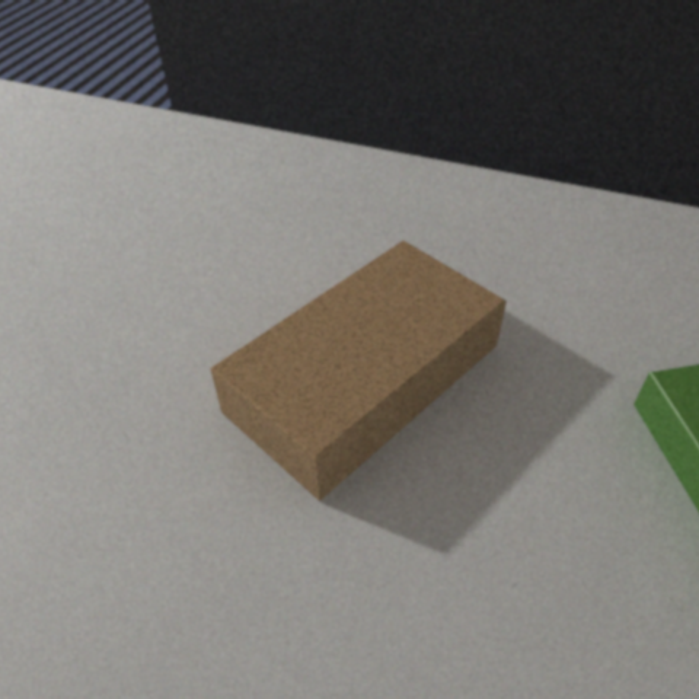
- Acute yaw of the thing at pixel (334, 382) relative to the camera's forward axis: 46°
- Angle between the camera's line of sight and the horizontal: 47°
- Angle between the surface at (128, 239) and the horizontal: 0°
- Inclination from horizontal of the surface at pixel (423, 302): 0°
